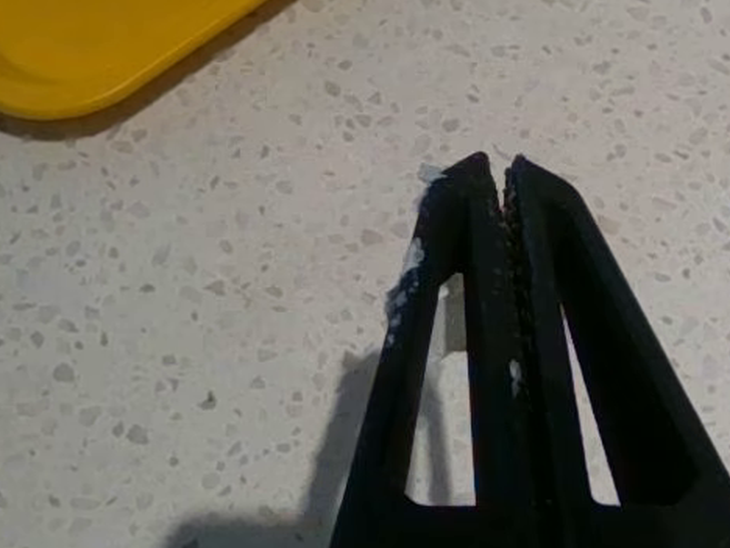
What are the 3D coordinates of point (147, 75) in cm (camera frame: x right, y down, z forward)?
(-4.8, -4.4, 22.6)

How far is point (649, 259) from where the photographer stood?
21.8cm

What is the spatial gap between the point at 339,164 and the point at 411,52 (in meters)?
0.034

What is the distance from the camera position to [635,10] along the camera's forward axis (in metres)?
0.243

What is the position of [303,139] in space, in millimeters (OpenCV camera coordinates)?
(-14, -31, 232)

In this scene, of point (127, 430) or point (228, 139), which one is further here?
point (228, 139)

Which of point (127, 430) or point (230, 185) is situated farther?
point (230, 185)

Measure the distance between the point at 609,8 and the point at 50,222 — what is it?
140 mm

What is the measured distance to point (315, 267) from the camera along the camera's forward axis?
0.220m

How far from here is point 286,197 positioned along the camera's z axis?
226mm

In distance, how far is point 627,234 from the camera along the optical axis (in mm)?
220

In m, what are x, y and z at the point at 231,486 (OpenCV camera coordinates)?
(-0.026, 0.041, 0.202)

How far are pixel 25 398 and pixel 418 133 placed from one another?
0.333 feet

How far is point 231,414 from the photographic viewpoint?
20.8 centimetres

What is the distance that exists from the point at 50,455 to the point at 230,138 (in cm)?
7.8

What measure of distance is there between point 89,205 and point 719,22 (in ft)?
0.505

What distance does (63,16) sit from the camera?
0.805 ft

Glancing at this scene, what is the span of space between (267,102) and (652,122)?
0.089 meters

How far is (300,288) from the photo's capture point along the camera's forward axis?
218 mm

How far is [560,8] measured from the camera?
244mm
